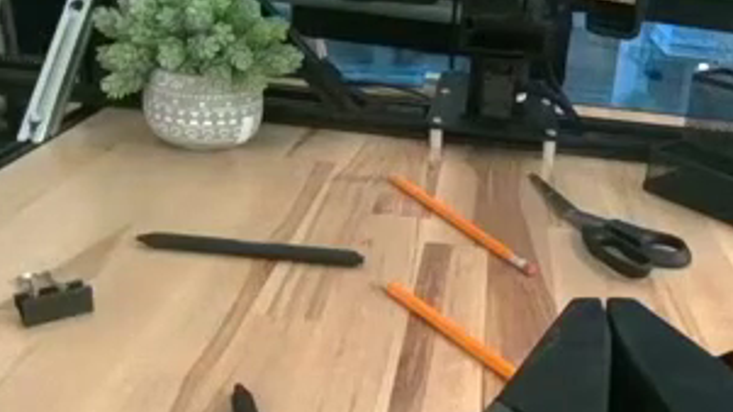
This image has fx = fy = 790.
Under 1 m from the camera, the surface at (410, 164)?
(1) Yes
(2) No

(1) Yes

I want to know how far the table at (329, 201) is from the camera.
(1) 0.30 m
(2) 1.23 m
(3) 0.61 m

(3) 0.61 m

Tell me the distance from the viewpoint to the surface at (563, 220).
(1) 0.92 m
(2) 0.59 m

(2) 0.59 m

Looking at this photo, what's the depth of the surface at (498, 303)?
(1) 0.47 m
(2) 0.81 m

(1) 0.47 m

If you stretched a string from the table at (329, 201) straight to the surface at (410, 164), how long would it be?
(1) 0.17 m
(2) 0.11 m
(3) 0.27 m

(2) 0.11 m

